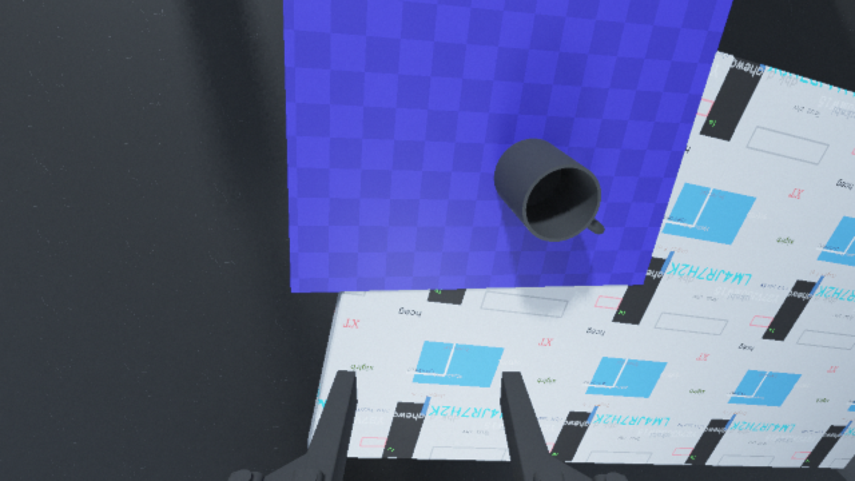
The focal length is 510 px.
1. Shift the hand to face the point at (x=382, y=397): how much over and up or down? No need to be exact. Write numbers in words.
Two inches to the left and eleven inches down.
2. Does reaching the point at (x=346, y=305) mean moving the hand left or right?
Left.
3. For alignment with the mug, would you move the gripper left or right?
Right.
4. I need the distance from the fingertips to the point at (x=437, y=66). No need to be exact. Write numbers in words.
Thirteen inches.
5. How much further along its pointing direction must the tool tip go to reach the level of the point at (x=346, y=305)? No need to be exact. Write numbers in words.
Thirteen inches.
